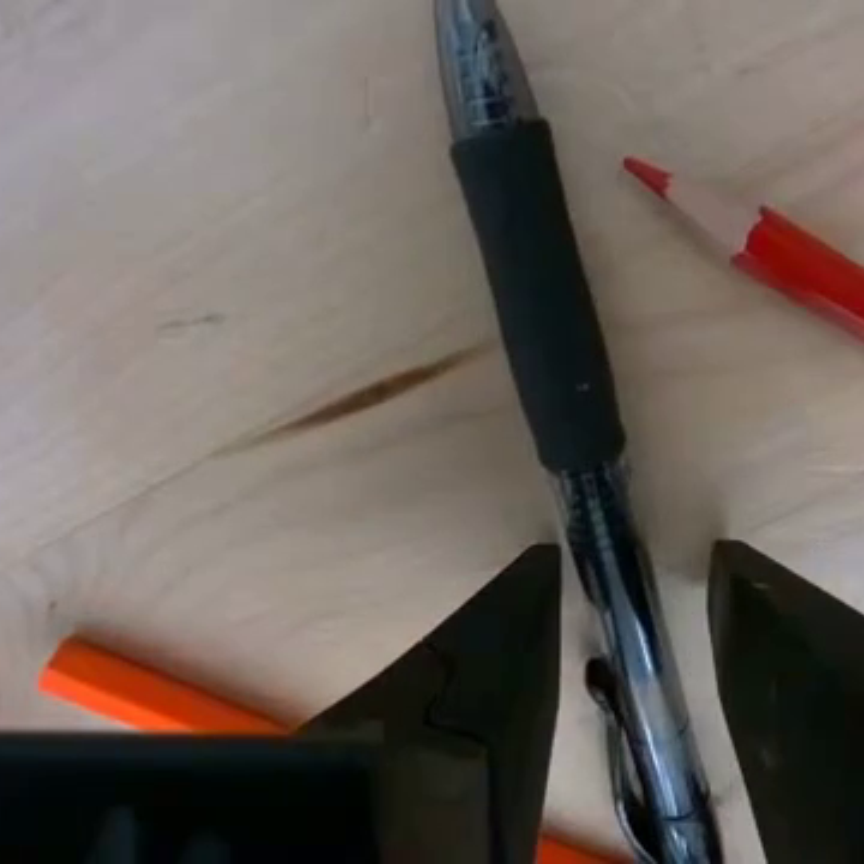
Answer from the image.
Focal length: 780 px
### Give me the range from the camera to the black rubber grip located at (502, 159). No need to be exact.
0.08 m

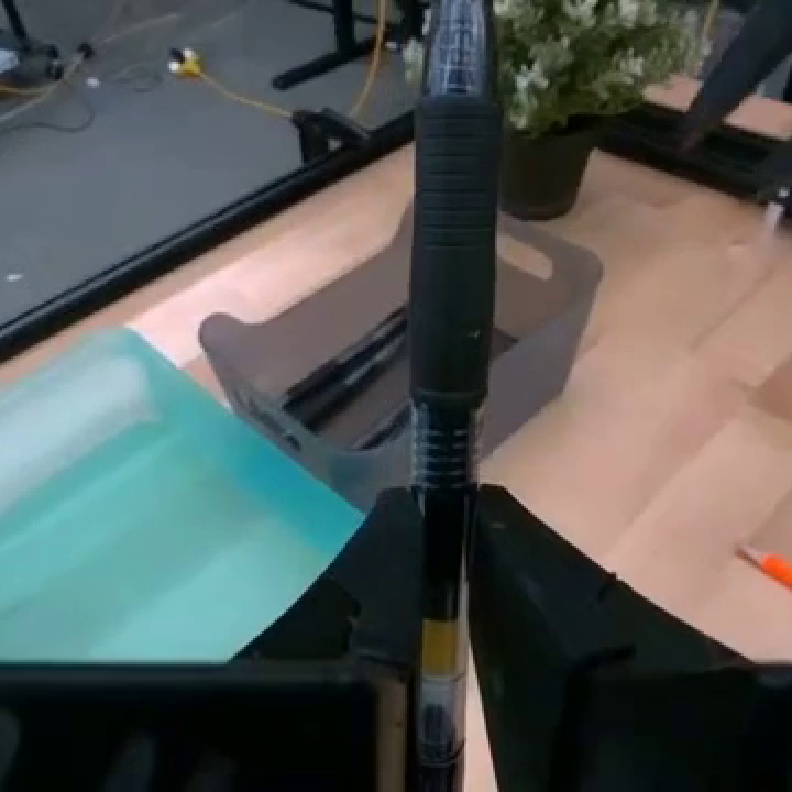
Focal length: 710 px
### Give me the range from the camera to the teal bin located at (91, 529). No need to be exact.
0.39 m

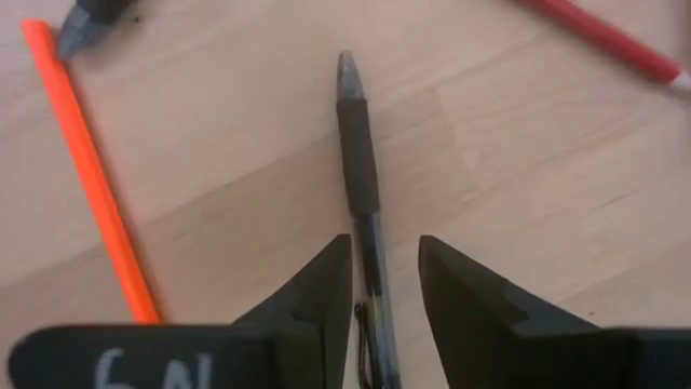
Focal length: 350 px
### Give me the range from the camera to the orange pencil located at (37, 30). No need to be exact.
0.12 m

